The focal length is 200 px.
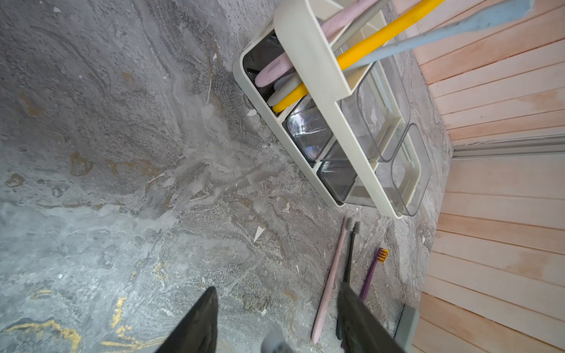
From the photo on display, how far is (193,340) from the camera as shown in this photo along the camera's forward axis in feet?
0.219

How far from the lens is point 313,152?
0.252 meters

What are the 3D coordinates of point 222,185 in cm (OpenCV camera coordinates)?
(-5.8, 0.5, 20.8)

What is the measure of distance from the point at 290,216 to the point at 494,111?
63.8 cm

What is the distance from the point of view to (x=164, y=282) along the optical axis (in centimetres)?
18.1

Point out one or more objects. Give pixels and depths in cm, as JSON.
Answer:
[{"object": "white toothbrush holder", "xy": [315, 76], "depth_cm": 14.3}]

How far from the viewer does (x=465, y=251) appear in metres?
0.547

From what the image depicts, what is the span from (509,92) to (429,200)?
0.288 metres

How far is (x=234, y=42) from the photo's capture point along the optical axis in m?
0.209

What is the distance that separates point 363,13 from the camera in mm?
135

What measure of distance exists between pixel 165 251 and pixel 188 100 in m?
0.133

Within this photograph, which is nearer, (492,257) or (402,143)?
(402,143)

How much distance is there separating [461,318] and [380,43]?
68.2 centimetres

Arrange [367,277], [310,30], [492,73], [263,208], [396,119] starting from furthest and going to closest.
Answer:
[492,73], [367,277], [263,208], [396,119], [310,30]

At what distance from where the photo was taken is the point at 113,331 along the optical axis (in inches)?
6.36

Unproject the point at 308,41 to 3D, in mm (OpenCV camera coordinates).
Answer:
(20, -84, 127)

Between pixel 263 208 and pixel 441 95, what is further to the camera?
pixel 441 95

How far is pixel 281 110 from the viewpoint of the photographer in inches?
8.67
